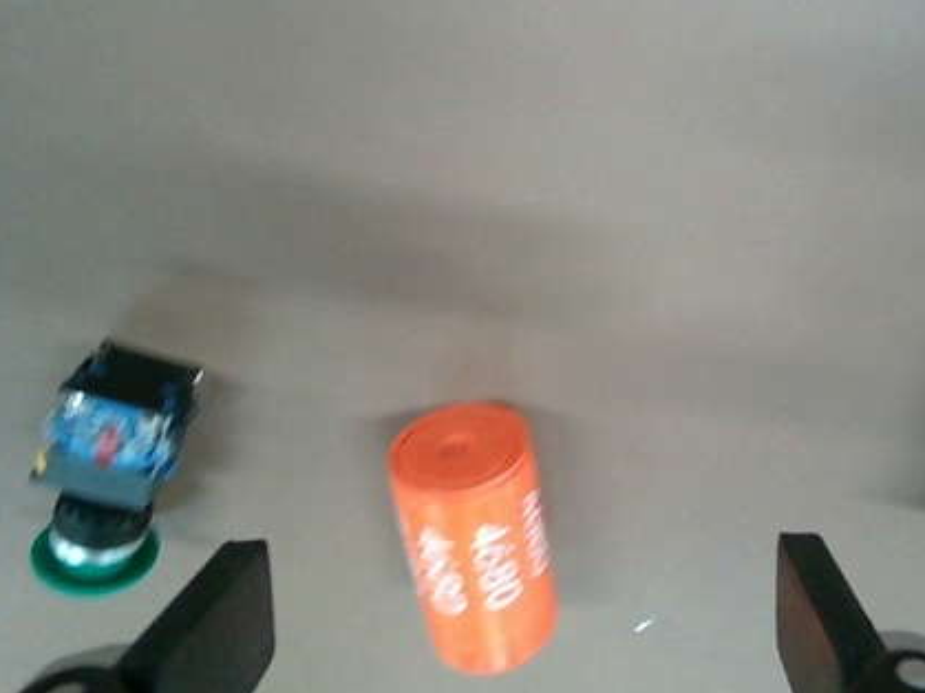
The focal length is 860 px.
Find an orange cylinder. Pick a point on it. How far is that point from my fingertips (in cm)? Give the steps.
Where the fingertips would meet: pixel (529, 555), depth ≈ 16.4 cm
Orange cylinder: pixel (473, 535), depth ≈ 26.7 cm
Forward = object depth - fingertip depth = 26.7 - 16.4 = 10.3 cm
Right of the fingertips ≈ -2.4 cm
Down from the fingertips ≈ 3.2 cm
Distance = sqrt(forward^2 + right^2 + down^2) = sqrt(10.3^2 + (-2.4)^2 + 3.2^2) = 11.0 cm
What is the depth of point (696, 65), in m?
0.247
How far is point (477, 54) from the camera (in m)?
0.243
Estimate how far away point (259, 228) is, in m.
0.264
